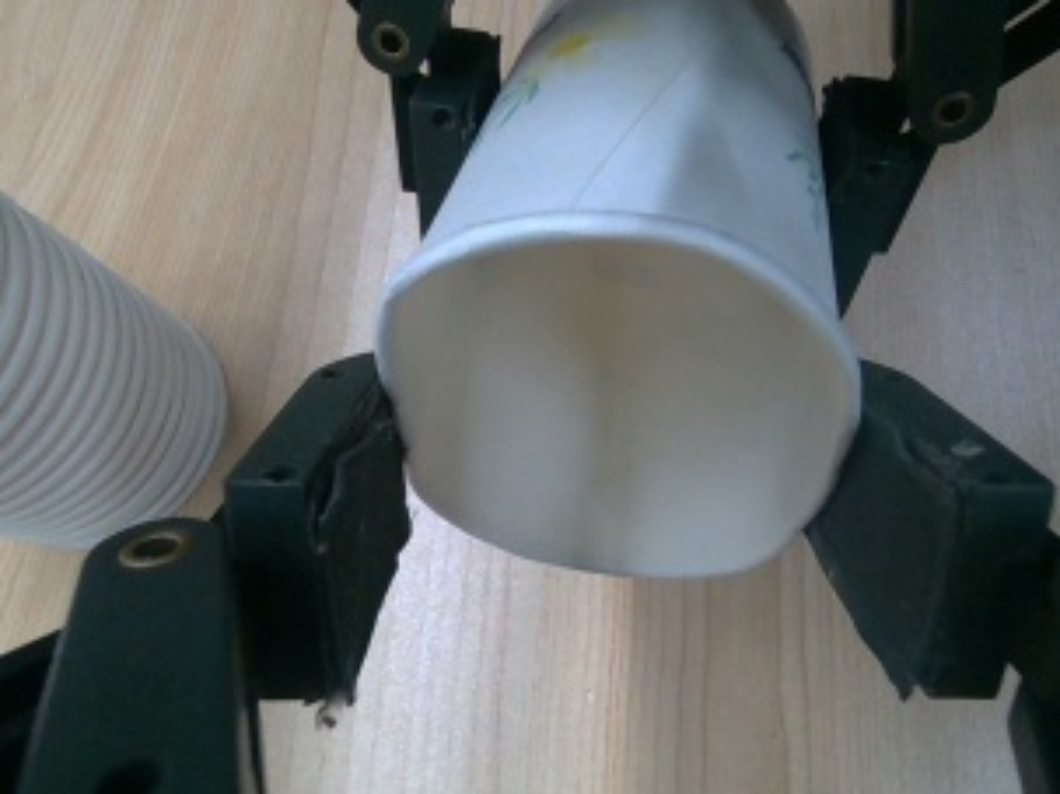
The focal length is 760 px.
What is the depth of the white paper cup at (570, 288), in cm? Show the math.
Actual span ≈ 4.6 cm
Edges: (393, 288), (830, 288)
Apparent span = 830 - 393 = 437 px
Distance from the camera = focal length × actual span / apparent span = 760 × 4.6 / 437 = 8.0 cm
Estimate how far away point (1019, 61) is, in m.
0.101
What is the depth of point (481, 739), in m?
0.182
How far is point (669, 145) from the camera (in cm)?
7.9
